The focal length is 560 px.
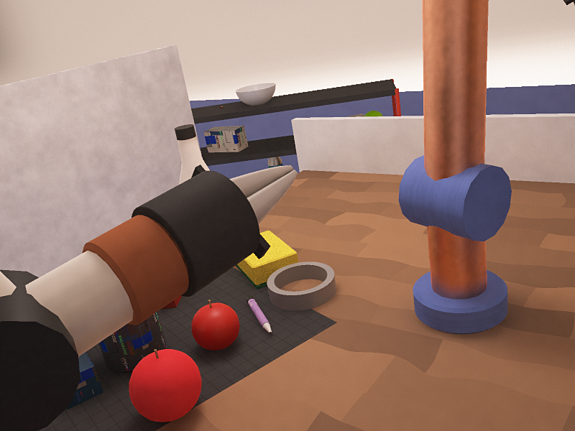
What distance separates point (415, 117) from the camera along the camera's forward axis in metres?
1.135

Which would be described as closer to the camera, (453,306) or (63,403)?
(63,403)

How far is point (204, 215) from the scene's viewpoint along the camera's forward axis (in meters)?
0.389

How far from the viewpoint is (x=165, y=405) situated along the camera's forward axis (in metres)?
0.560

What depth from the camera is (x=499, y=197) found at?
615 millimetres

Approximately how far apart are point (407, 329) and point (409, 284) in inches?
4.27

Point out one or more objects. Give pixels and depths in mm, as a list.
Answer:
- pen (259, 314): 744 mm

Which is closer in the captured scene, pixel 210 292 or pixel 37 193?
pixel 210 292

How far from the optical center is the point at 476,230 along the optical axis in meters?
0.603

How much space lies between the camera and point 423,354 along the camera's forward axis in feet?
2.059

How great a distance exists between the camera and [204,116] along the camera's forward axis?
175.2cm

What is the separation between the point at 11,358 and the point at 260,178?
0.740ft

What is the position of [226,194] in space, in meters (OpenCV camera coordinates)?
(-0.044, -0.015, 0.403)

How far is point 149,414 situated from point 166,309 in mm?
264

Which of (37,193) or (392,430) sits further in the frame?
(37,193)

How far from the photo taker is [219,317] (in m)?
0.677

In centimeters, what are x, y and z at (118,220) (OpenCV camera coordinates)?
(-40.4, 1.1, 134.0)

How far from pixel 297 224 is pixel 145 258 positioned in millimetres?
682
